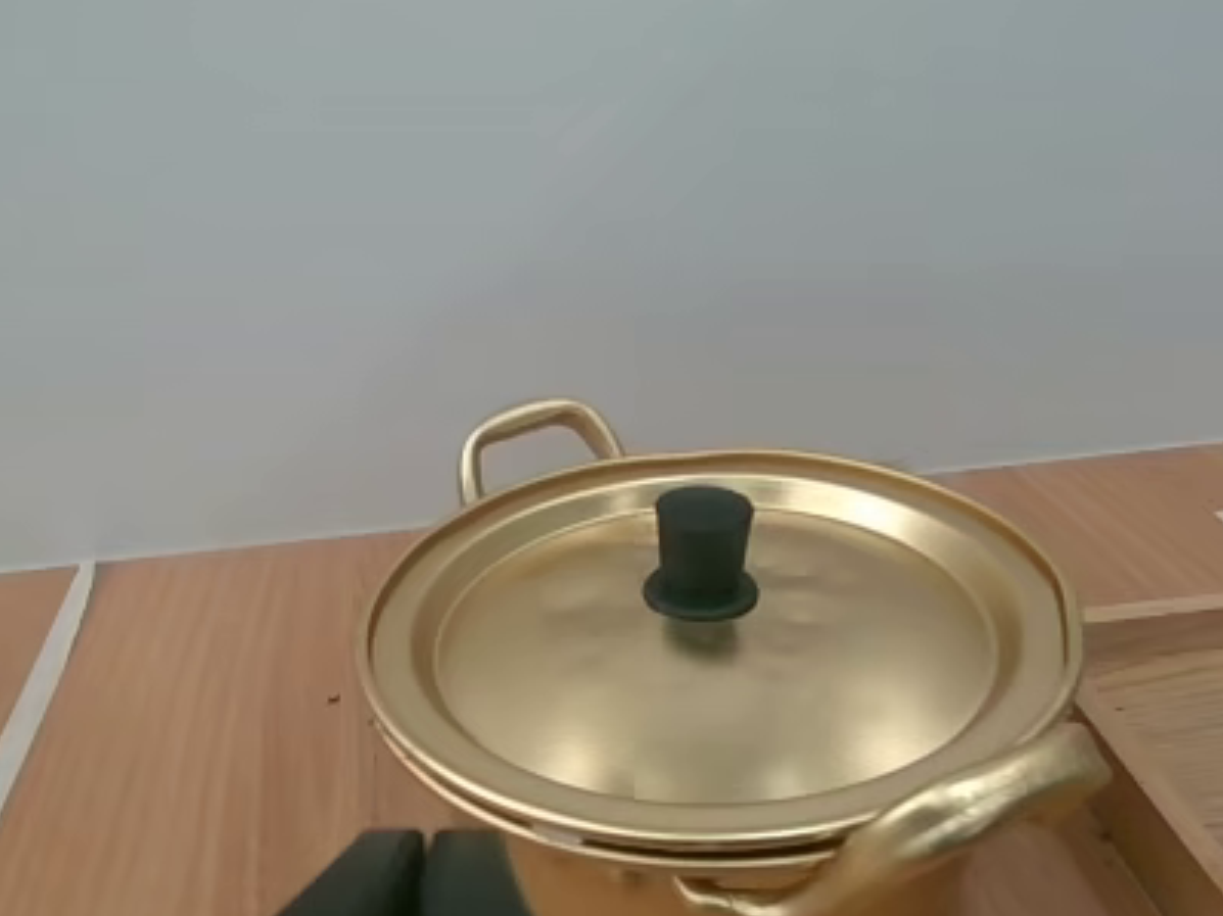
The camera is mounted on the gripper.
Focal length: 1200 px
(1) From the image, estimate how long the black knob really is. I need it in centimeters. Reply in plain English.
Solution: The physical length of the black knob comes to roughly 3.1 cm.
